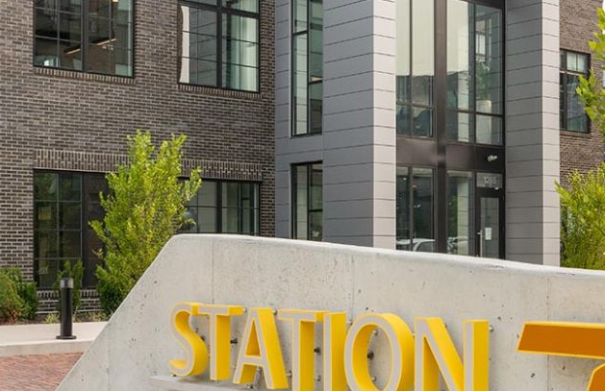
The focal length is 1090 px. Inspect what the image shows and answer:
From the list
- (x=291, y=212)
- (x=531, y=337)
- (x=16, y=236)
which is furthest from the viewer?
(x=291, y=212)

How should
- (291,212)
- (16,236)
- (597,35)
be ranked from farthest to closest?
(291,212) → (16,236) → (597,35)

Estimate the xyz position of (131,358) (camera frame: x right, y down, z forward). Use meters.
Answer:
(-1.18, 1.14, 7.68)

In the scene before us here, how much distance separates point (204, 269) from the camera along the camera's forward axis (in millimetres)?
7134

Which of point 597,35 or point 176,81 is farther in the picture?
point 176,81

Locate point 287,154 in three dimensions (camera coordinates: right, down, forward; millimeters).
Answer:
(-342, -952, 25415)

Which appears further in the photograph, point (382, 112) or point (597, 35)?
point (382, 112)

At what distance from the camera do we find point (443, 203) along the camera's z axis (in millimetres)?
25698

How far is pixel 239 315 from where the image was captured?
268 inches

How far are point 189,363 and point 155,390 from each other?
0.62 metres

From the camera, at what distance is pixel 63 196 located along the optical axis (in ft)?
73.5

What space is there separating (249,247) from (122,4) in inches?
696

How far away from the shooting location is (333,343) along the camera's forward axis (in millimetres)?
5994

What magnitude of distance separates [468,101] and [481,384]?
865 inches

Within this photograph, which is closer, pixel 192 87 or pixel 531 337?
pixel 531 337

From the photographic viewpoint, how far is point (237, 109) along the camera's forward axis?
25087mm

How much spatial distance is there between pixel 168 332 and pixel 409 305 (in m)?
2.27

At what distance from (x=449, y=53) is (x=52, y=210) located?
33.4 feet

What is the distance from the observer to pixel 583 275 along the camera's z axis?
4.90 metres

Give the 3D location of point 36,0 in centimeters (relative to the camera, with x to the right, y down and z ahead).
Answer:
(-526, -387, 2237)

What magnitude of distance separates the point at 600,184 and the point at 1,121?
13.4m

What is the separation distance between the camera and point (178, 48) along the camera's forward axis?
953 inches

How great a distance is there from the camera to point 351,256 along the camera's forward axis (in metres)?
6.04
